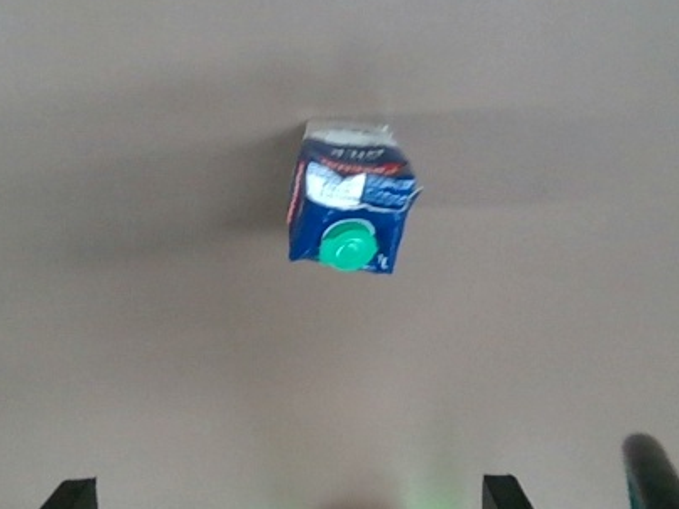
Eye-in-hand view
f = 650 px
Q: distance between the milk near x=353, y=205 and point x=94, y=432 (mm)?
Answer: 477
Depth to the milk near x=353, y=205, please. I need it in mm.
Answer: 374
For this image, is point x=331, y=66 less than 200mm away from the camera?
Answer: no
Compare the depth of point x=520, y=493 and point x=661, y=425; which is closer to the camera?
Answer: point x=520, y=493
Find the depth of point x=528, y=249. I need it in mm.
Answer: 606
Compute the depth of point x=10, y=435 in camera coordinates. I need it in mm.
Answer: 701
